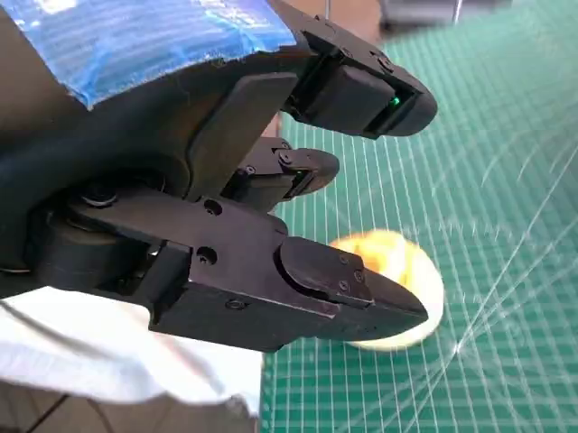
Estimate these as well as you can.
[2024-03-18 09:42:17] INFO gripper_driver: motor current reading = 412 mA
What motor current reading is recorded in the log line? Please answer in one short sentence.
The recorded motor current reading is 412 mA.
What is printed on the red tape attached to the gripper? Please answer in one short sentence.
The tape on the gripper is blue rather than red, and no printing is visible on it.
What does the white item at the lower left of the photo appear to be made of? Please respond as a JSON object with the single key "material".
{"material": "fabric"}
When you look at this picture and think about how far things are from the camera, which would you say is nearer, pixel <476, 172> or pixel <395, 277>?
Weighing pixel <476, 172> against pixel <395, 277> for camera distance, the nearer is pixel <395, 277>.
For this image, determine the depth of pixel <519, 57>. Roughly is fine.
The distance from the camera to pixel <519, 57> is 0.31 m.
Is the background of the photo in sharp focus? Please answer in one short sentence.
No, the background appears somewhat blurred.
